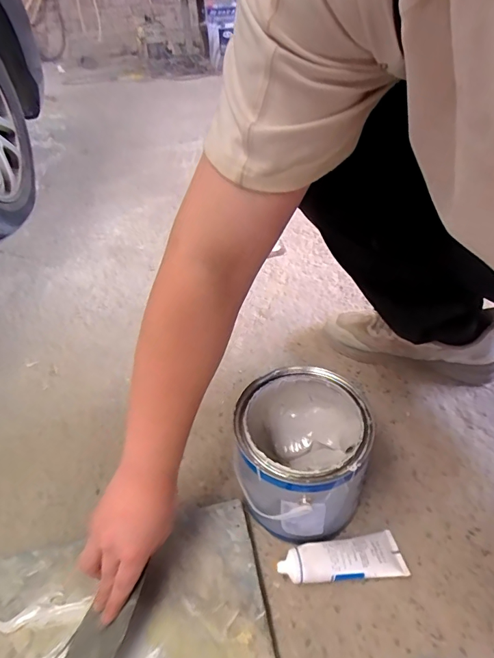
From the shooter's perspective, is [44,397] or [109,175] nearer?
[44,397]

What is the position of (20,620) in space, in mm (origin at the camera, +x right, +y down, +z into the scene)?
(-253, 326, 455)

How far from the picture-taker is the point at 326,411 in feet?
1.81

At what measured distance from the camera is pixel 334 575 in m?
0.46

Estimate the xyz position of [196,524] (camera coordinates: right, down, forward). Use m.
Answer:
(-0.063, 0.246, 0.512)

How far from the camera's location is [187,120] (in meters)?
2.17

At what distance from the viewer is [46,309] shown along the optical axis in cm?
87.3

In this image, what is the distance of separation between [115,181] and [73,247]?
1.412 feet

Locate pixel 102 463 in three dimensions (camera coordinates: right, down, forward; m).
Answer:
(-0.211, 0.197, 0.598)

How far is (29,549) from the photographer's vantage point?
0.51m

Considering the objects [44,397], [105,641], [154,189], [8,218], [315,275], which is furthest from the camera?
[154,189]

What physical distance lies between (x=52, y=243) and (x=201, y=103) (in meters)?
1.53

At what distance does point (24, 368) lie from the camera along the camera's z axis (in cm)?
75.8

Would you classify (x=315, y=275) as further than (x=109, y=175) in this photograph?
No

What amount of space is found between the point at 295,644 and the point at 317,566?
0.255 feet

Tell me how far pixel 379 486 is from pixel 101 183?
130.6 centimetres

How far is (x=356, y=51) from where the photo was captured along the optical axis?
0.855 ft

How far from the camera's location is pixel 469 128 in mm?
205

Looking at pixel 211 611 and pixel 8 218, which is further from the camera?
pixel 8 218

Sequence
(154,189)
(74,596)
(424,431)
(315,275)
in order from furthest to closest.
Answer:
(154,189) → (315,275) → (424,431) → (74,596)

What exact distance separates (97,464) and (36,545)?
12.1 cm

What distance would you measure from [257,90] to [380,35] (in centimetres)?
8.5

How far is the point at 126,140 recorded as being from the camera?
184.5 centimetres
